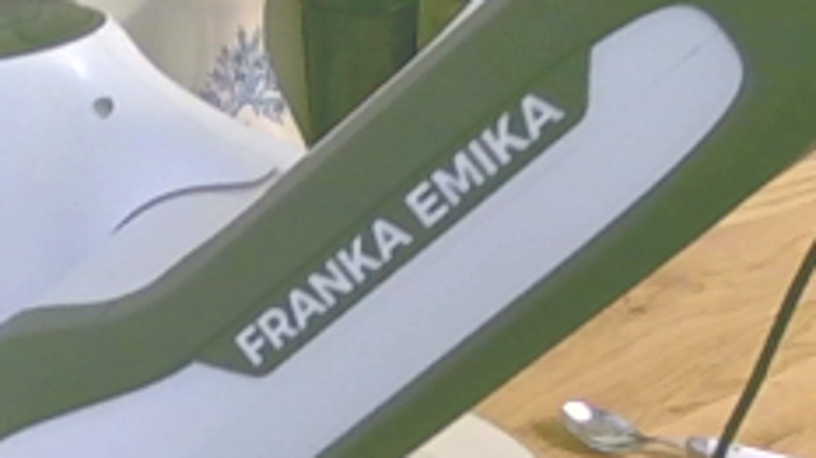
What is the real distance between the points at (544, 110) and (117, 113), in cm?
16.5
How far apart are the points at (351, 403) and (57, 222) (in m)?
0.142
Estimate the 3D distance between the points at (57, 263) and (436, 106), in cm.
16.9
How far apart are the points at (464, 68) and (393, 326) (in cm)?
5.3
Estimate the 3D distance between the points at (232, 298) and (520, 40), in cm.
7.8
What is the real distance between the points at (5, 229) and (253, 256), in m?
0.130
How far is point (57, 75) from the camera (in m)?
0.377
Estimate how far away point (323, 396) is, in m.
0.290
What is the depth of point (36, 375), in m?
0.307
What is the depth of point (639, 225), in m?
0.265
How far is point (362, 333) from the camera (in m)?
0.283
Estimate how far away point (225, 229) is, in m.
0.373
